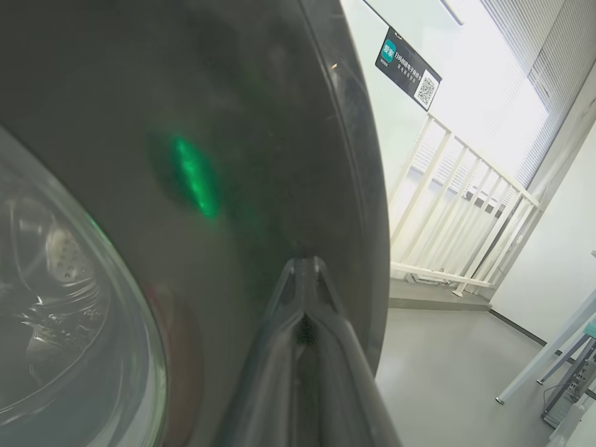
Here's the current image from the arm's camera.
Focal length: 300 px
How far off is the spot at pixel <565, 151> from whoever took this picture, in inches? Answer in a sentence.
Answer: The estimated depth of the spot at pixel <565, 151> from the camera is 101.7 in.
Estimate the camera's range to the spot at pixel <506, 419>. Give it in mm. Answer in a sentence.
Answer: The spot at pixel <506, 419> sits 1195 mm from the camera.
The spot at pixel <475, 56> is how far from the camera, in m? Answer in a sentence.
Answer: The camera is separated from the spot at pixel <475, 56> by 1.840 m.
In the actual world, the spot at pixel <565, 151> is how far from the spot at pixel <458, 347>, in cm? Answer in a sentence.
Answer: The straight-line distance between the spot at pixel <565, 151> and the spot at pixel <458, 347> is 217.8 cm.
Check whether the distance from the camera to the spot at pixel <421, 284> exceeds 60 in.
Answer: Yes
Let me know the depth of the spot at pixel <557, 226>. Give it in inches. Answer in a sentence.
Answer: Along the camera's viewing axis, the spot at pixel <557, 226> is 99.0 in out.
